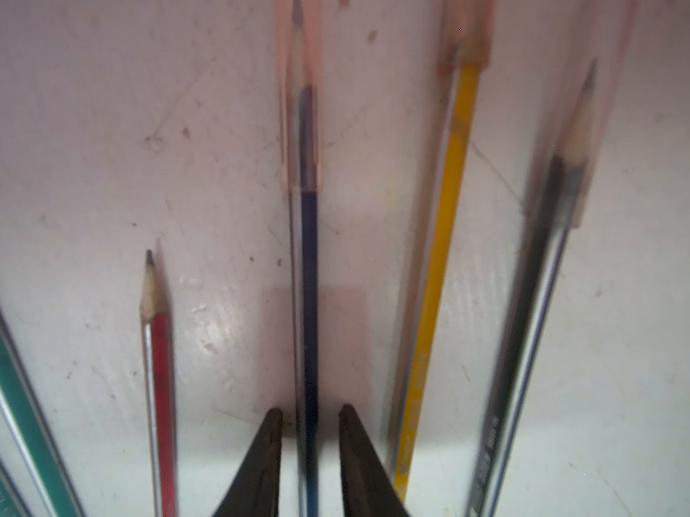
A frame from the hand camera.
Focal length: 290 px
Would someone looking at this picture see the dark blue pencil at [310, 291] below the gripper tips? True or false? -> False.
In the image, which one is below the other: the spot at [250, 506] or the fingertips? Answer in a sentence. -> In the image, the spot at [250, 506] is below the fingertips.
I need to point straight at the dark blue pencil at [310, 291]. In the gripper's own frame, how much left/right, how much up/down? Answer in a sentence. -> You'd move 1 mm to the left and 44 mm up.
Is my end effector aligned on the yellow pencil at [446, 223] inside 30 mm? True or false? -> false
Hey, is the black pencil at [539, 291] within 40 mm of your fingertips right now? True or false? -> false
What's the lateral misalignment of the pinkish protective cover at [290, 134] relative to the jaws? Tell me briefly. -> Looks like 6 mm to the left.
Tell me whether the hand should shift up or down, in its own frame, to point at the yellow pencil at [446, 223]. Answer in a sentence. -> For pointing at the yellow pencil at [446, 223], the required vertical shift in the end effector's frame is up.
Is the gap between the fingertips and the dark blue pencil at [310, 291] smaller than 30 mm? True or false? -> false
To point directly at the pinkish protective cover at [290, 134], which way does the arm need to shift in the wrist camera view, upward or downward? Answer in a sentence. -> Camera frame says up.
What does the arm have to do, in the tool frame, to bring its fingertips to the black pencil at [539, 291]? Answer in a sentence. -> Using the gripper's own axes, the move from the fingertips to the black pencil at [539, 291] is 63 mm to the right, 43 mm up and 7 mm forward.
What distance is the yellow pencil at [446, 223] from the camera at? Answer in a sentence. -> The depth is 76 mm.
